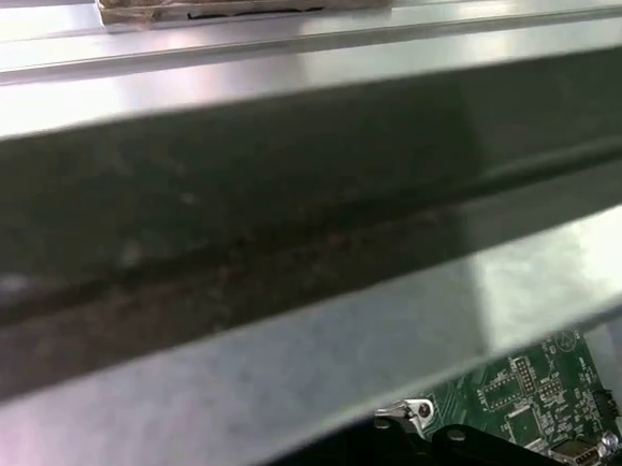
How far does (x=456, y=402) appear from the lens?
18.3 centimetres

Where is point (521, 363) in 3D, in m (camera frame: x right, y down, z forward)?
(0.098, 0.061, 0.195)

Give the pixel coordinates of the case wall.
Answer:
(302,325)

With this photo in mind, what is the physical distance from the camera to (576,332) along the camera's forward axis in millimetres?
206

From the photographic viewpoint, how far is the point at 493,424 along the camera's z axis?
0.19m

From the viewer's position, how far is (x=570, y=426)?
0.20 metres

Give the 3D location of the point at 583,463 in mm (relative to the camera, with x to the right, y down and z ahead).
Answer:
(117, 99, 178)

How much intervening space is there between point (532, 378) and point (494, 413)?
0.086 feet

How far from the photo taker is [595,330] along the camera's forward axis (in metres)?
0.23

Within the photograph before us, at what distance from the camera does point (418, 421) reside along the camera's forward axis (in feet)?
0.57

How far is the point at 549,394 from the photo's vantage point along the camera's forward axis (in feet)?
0.64

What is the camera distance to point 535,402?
19.3 centimetres
